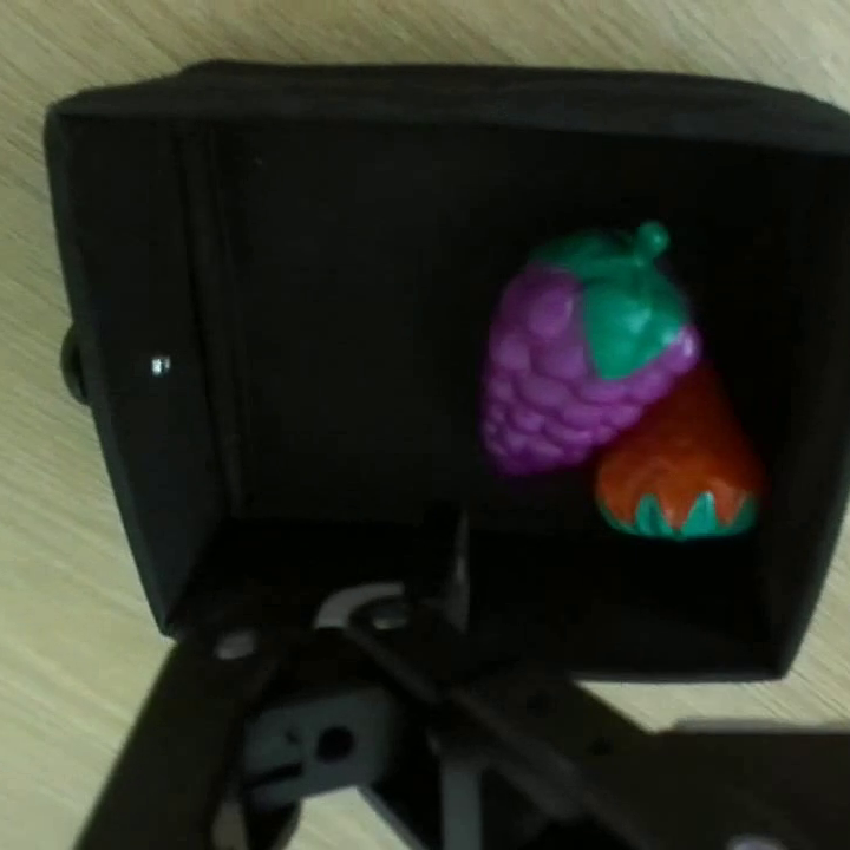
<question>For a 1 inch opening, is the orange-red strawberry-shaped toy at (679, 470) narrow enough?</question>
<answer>No.</answer>
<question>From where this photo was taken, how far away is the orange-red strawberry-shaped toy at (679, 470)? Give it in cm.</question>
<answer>22.5 centimeters.</answer>
